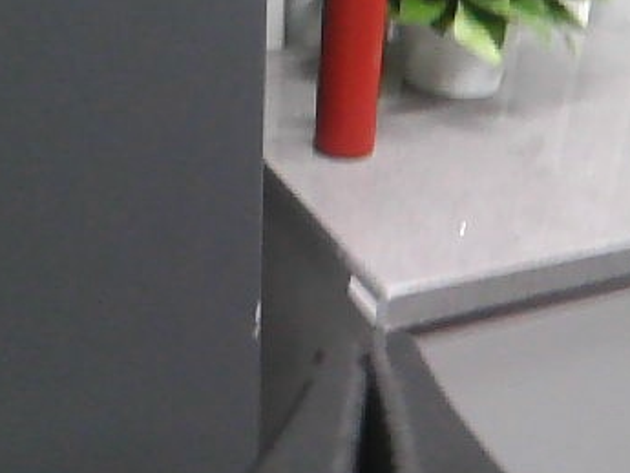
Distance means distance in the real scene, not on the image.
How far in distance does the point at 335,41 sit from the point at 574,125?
35.9cm

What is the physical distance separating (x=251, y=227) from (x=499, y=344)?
0.31m

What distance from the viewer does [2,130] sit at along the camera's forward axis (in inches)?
19.95

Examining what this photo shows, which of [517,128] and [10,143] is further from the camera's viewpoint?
[517,128]

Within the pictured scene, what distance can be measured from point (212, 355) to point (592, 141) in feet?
1.91

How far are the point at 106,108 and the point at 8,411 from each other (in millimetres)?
209

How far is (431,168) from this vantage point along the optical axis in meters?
0.94

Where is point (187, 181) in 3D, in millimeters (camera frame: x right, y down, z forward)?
(-81, -35, 575)

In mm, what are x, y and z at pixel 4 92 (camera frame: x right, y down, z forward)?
(-169, -79, 497)

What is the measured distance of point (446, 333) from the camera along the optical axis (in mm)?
776

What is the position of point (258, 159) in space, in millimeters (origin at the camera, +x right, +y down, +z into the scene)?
(-38, -51, 593)

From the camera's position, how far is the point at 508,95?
3.797 feet

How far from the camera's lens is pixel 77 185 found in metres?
0.54

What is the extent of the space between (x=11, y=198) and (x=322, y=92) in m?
0.45

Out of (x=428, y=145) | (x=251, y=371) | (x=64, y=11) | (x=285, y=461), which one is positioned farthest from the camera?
(x=428, y=145)

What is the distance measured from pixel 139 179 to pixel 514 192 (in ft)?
1.50

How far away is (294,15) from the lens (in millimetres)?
1250

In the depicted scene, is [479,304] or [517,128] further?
[517,128]

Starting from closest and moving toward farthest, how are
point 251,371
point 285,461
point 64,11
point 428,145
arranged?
point 285,461 < point 64,11 < point 251,371 < point 428,145

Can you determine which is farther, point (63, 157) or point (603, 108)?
point (603, 108)

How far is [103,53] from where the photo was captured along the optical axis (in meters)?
0.51

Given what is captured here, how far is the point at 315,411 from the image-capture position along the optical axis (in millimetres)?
95

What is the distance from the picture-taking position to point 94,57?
0.51 meters
